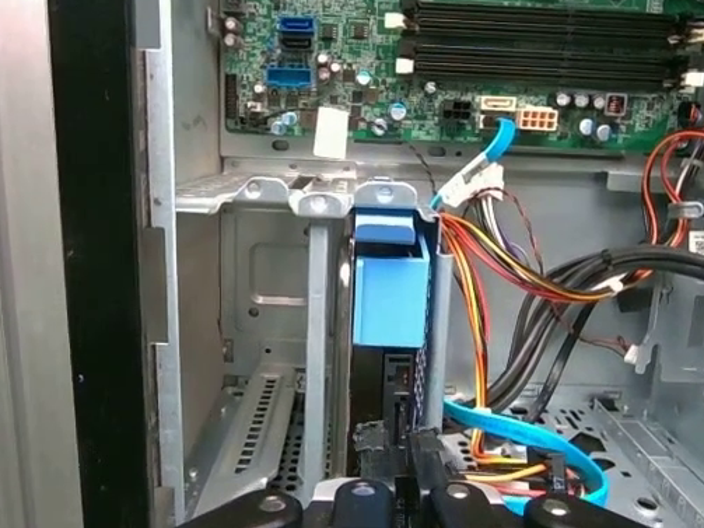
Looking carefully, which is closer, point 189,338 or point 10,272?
point 189,338

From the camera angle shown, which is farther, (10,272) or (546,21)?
(10,272)

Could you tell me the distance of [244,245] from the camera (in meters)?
0.315

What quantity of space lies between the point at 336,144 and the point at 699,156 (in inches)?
7.29

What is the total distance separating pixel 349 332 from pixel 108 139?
0.277ft

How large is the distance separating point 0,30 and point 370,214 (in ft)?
0.855

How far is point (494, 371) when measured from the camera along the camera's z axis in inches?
12.91

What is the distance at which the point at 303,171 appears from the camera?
302 millimetres

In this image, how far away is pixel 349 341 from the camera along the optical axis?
0.167 meters

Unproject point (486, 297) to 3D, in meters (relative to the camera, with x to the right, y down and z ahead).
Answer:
(0.078, 0.019, 0.320)

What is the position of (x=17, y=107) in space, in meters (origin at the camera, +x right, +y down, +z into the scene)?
(-0.184, -0.086, 0.301)

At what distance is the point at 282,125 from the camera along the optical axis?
278mm

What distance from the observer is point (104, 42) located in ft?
0.424

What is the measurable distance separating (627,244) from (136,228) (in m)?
0.275

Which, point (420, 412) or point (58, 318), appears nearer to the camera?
point (420, 412)

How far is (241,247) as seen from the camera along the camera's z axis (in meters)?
0.315

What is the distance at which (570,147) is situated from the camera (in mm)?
289
